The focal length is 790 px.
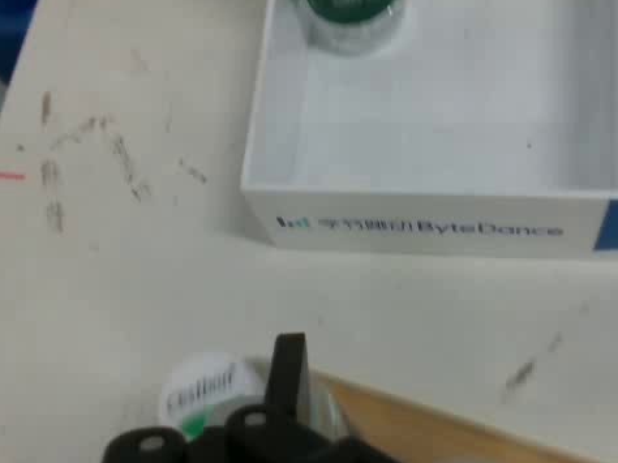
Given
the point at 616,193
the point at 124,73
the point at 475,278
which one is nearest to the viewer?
the point at 616,193

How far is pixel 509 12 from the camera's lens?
491 mm

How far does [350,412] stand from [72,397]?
16.0 cm

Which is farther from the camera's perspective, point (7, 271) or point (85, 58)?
point (85, 58)

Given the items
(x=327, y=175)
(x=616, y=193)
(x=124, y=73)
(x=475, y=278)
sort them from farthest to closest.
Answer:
(x=124, y=73)
(x=327, y=175)
(x=475, y=278)
(x=616, y=193)

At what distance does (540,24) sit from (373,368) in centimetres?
23.5

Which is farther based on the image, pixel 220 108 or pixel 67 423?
pixel 220 108

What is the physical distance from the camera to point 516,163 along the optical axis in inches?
17.79

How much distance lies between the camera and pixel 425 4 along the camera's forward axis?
1.657 feet

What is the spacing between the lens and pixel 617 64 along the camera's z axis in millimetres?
441

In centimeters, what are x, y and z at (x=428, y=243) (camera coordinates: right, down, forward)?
(6.5, 0.6, 42.9)

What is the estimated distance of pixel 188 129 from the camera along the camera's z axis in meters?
0.509

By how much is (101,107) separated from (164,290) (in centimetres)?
13.9

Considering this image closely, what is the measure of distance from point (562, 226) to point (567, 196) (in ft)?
0.112

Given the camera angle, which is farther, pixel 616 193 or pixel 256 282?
pixel 256 282

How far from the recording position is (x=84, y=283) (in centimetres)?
48.2

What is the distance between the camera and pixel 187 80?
52.4 centimetres

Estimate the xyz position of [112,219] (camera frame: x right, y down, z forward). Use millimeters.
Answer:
(-120, -7, 495)

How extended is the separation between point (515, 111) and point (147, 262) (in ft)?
0.776

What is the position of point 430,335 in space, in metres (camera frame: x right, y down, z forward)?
(0.067, 0.057, 0.428)

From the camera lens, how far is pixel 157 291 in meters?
0.470

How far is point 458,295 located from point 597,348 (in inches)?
3.07

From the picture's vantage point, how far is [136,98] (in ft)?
1.727
